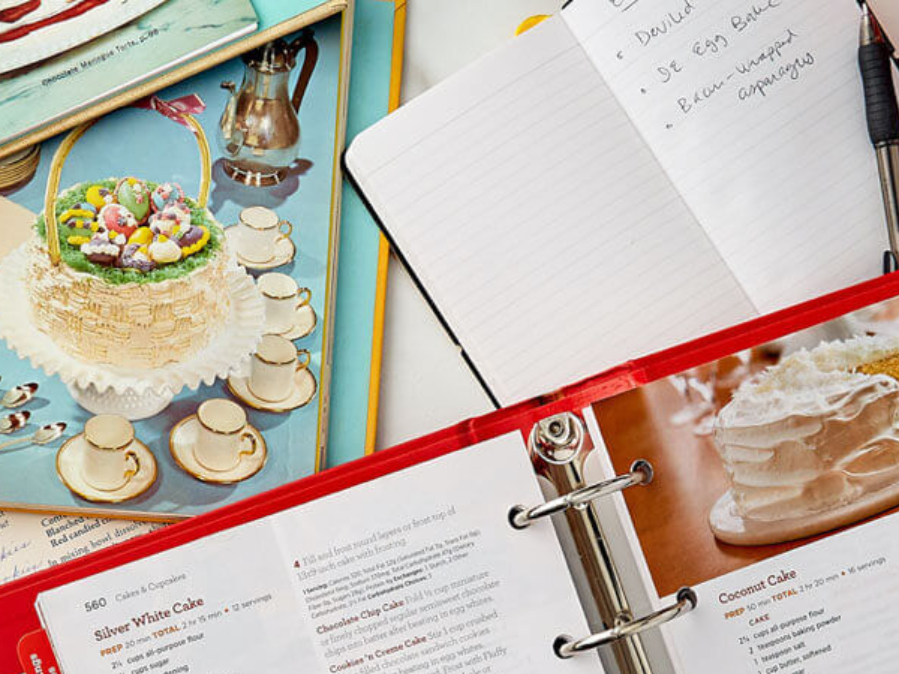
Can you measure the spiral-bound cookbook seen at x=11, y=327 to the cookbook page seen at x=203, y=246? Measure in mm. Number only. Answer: 78
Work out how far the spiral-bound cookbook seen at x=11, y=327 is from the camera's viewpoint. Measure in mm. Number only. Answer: 566
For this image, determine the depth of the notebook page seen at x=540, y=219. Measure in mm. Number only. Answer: 558
